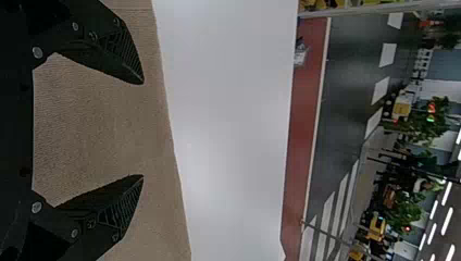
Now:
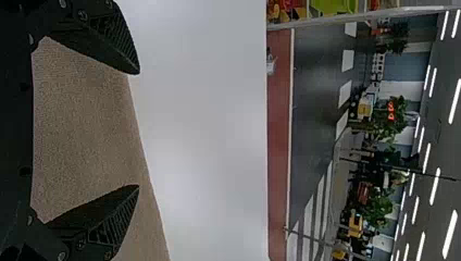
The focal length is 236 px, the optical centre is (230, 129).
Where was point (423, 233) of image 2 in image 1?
[453, 246]
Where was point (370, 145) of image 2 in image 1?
[403, 147]
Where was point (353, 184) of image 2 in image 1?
[379, 186]
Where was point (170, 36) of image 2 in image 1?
[198, 22]
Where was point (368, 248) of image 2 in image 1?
[387, 253]
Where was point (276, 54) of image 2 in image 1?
[309, 44]
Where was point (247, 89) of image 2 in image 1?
[270, 77]
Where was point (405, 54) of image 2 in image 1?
[456, 51]
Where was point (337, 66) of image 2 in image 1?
[375, 61]
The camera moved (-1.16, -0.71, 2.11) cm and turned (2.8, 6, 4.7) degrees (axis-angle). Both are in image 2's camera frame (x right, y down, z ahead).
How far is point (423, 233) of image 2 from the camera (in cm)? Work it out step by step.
In image 1: (453, 246)
Lens distortion: small
Corrected for the turn = (453, 246) rotated by (-2.8, -6, -4.7) degrees = (423, 233)
Shift in x = 423 − 423 = 0 px, too small to triangulate
Depth by eye ≈ 701.7 cm
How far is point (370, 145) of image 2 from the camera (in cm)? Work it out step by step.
In image 1: (403, 147)
Lens distortion: small
Corrected for the turn = (403, 147) rotated by (-2.8, -6, -4.7) degrees = (369, 145)
Shift in x = 369 − 370 = -1 px, too small to triangulate
Depth by eye ≈ 846.0 cm
